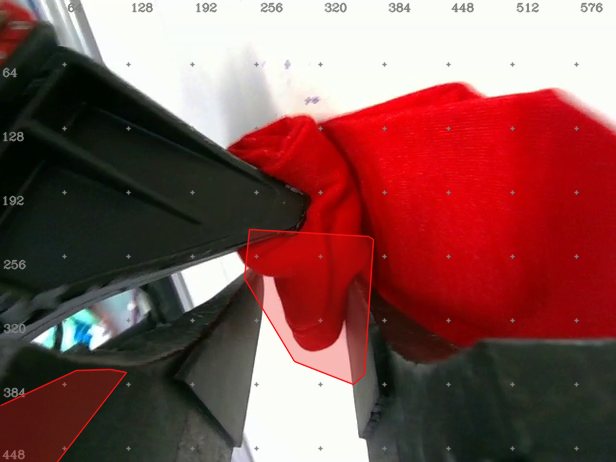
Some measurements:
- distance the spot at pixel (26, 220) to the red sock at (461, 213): 0.12 m
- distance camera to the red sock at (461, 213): 0.11 m
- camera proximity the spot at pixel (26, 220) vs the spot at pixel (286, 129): the spot at pixel (26, 220)
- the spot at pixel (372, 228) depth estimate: 0.13 m
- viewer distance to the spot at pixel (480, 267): 0.11 m
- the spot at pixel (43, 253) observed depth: 0.10 m
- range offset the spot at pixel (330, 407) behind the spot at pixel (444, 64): 0.13 m
